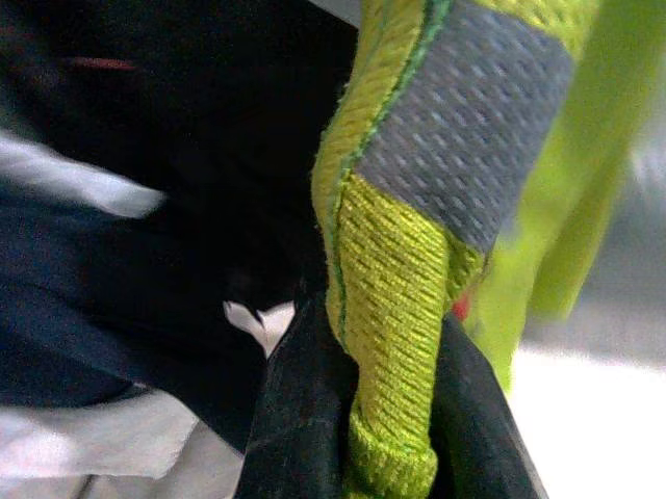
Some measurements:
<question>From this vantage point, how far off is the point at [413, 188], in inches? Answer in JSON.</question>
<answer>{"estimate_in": 2.1}</answer>
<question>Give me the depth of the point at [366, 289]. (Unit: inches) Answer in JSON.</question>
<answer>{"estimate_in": 2.1}</answer>
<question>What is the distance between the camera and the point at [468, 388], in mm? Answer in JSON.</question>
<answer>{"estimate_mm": 61}</answer>
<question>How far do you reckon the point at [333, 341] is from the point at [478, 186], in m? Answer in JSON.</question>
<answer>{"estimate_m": 0.031}</answer>
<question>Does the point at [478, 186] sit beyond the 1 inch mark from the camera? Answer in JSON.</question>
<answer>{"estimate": true}</answer>
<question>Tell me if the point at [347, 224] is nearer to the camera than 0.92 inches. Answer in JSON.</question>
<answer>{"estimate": false}</answer>
